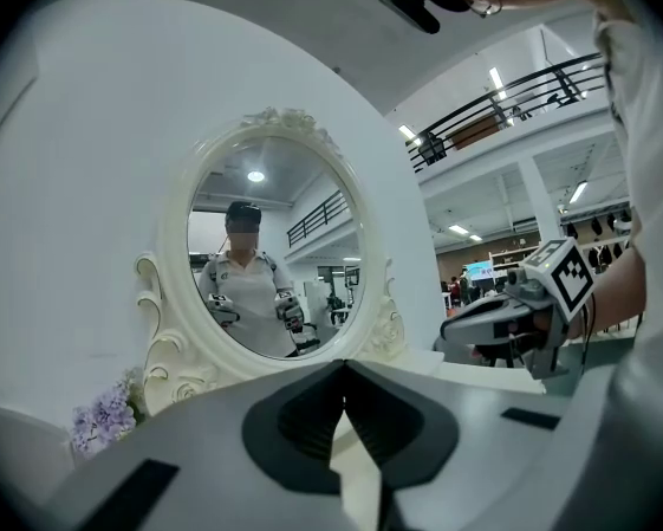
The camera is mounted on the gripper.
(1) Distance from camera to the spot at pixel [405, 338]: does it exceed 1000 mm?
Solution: No
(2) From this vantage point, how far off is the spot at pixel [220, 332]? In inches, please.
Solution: 10.3 in
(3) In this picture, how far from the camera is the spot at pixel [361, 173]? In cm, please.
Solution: 56.1 cm
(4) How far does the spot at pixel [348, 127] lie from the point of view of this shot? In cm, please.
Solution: 59.2 cm
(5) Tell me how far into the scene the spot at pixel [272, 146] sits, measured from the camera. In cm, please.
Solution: 41.5 cm
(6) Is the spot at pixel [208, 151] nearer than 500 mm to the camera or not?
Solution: Yes
